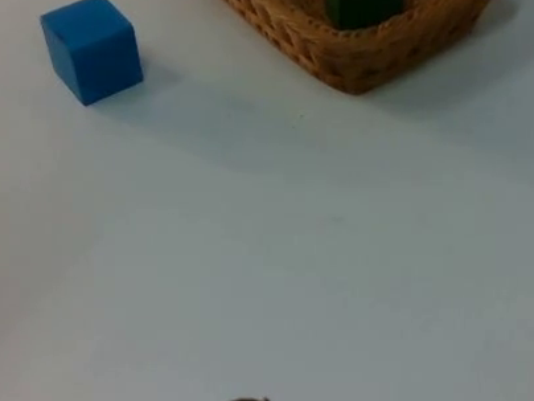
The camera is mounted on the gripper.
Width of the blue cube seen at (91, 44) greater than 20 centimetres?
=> no
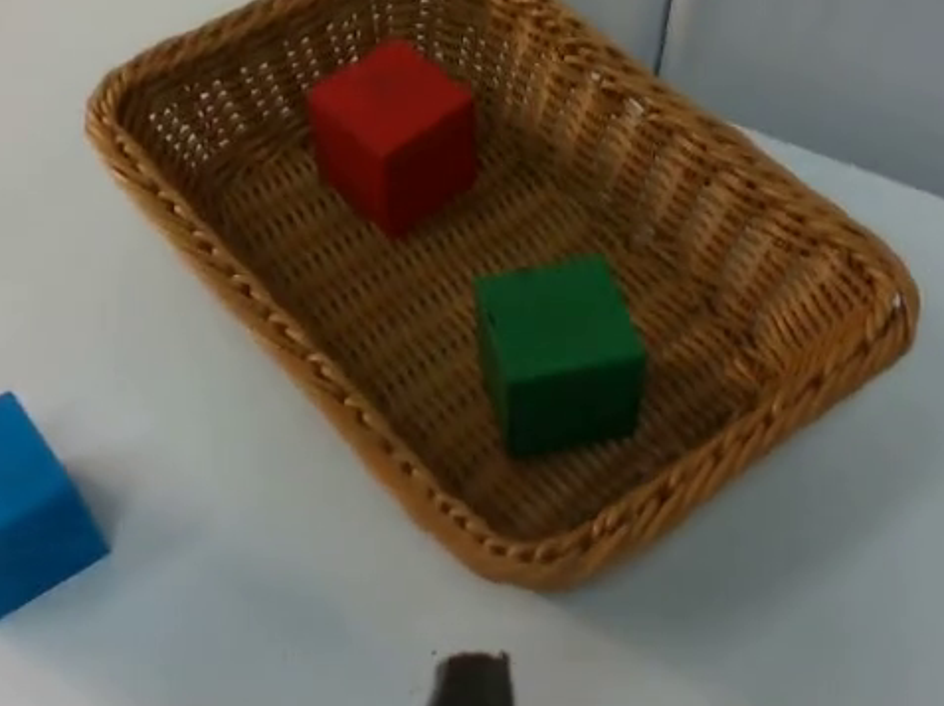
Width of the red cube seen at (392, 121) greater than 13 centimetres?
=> no
